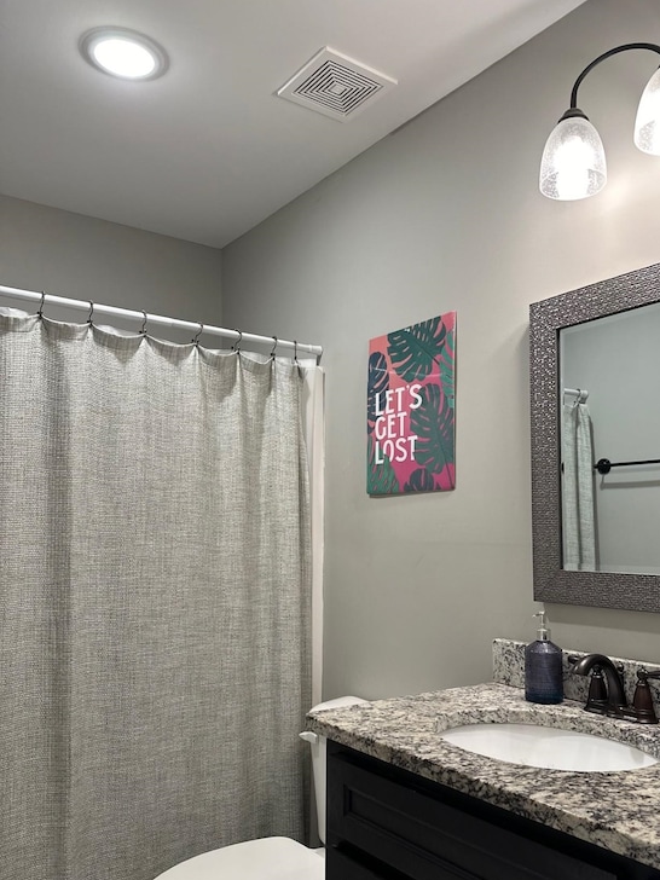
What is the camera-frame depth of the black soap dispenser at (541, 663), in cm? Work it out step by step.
Opposite edges: (543, 611), (543, 705)
Physical size across the view ≈ 20.0 cm
Apparent size = 705 − 611 = 94 px
Focal length ≈ 740 px
Depth = focal length × physical size / apparent size = 740 × 20.0 / 94 = 157.4 cm
